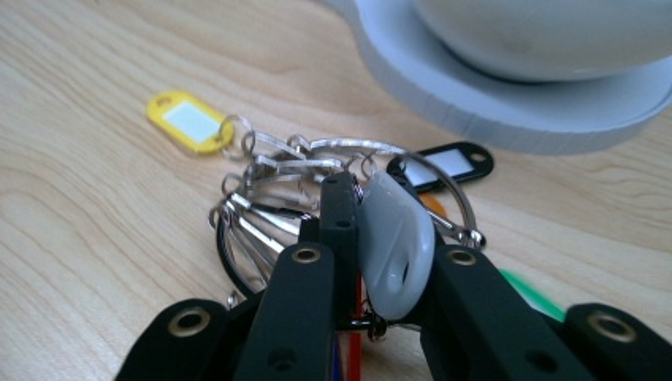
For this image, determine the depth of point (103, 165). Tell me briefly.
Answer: 5.7 in, roughly.
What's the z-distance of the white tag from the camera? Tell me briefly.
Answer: About 3.1 in.
